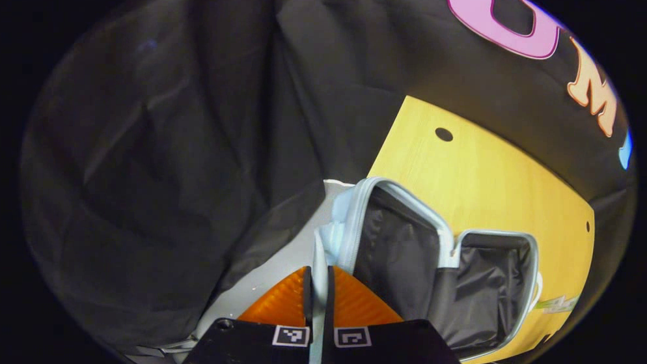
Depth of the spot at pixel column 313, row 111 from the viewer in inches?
28.8 inches.
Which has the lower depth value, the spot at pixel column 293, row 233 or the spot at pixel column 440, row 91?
The spot at pixel column 440, row 91.
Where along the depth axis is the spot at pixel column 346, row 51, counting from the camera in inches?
19.2 inches.
